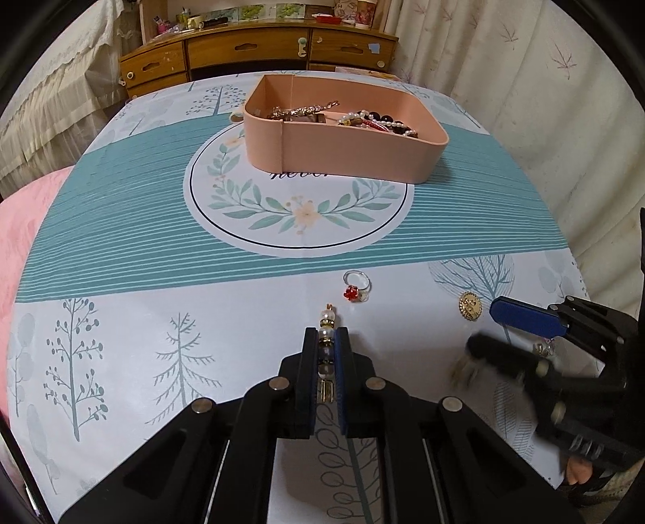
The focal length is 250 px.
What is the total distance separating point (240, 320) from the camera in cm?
13.1

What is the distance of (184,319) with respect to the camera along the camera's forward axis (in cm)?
12.7

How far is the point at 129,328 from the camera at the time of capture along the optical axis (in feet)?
0.39

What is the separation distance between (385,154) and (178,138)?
0.22 metres

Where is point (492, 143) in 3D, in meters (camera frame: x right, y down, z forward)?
(0.283, -0.215, 0.294)

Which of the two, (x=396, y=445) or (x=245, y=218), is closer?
(x=396, y=445)

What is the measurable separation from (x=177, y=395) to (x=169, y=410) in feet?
0.04

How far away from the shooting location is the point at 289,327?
132 millimetres

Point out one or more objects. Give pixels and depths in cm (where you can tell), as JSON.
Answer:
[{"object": "pink tray", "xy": [363, 155], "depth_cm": 17.6}, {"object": "pearl drop earring", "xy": [327, 334], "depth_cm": 12.5}, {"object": "red-stone ring", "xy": [357, 285]}]

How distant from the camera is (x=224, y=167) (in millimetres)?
189

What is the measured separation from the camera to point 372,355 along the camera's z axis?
5.10 inches

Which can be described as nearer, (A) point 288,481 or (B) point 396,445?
(B) point 396,445

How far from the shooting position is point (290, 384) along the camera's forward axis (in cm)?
7.8

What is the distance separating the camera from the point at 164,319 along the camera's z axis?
12.5cm

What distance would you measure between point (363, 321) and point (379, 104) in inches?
9.87

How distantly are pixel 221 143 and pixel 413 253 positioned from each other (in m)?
0.20

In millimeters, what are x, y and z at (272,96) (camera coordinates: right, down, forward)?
(-55, -201, 226)

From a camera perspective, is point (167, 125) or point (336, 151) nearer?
point (336, 151)
